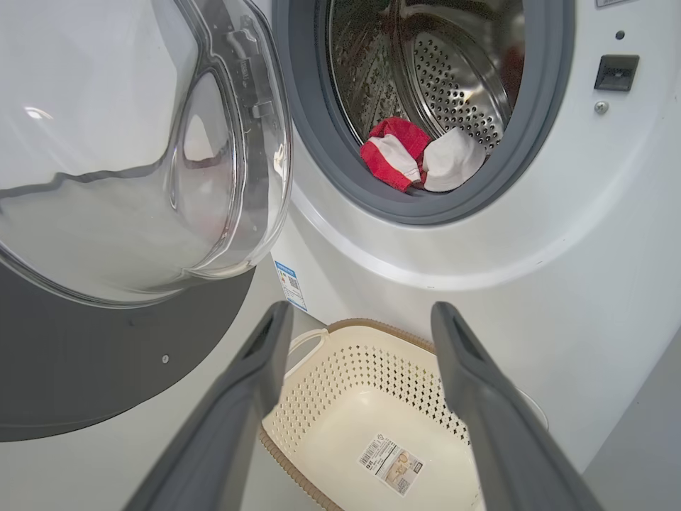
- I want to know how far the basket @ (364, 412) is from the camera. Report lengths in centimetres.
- 52.9 cm
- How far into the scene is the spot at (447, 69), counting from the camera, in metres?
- 0.654 m
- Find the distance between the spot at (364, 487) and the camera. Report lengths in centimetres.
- 43.8 cm
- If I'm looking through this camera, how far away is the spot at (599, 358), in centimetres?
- 29.5 cm
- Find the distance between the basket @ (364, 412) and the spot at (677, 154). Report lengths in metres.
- 0.480 m
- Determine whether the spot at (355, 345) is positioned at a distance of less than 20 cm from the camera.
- nope
